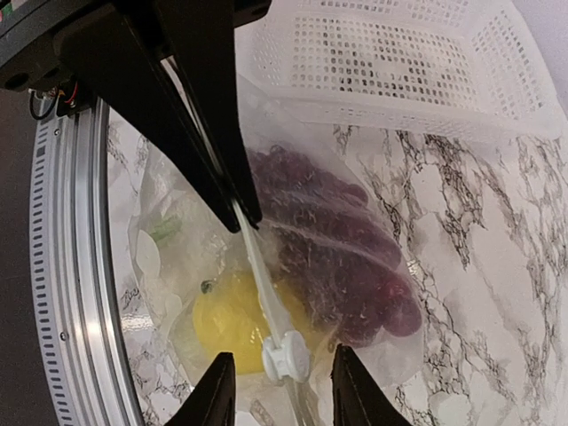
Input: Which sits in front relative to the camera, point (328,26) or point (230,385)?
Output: Point (230,385).
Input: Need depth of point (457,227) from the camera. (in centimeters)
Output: About 30.2cm.
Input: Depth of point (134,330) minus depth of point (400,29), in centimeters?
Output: About -8.3cm.
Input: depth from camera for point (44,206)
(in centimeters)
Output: About 32.6cm.
